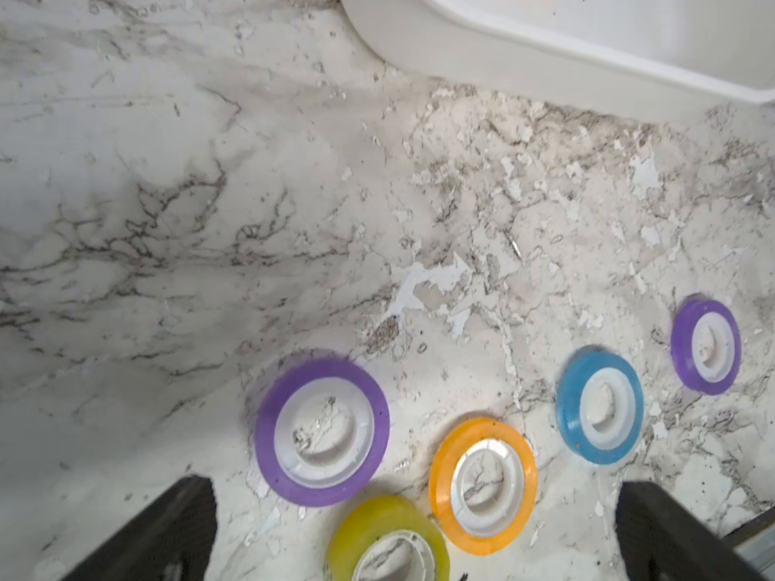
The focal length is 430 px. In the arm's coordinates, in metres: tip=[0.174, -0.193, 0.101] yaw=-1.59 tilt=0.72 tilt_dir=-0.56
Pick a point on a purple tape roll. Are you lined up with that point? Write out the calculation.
Purple tape roll: at (321, 479)
Spot straight below the gripper: (322, 413)
Offset right in the image: about -0.002 m
Offset up in the image: about -0.023 m
Image right, in the arm's axes = (cos(yaw), sin(yaw)) = (cos(-1.59), sin(-1.59)) = (-0.019, -1.000)
Image up, in the arm's axes = (-sin(yaw), cos(yaw)) = (1.000, -0.019)
Move = offset right * image right + offset up * image up = -0.002 * (-0.019, -1.000) + (-0.023) * (1.000, -0.019) = (-0.023, 0.002) m
New position = tip + move = (0.174, -0.193) + (-0.023, 0.002) = (0.151, -0.191) m
Length of the move = sqrt((-0.023)^2 + 0.002^2) = 0.023 m
Lined up (within 0.02 m)? 0.023 >= 0.02, so no
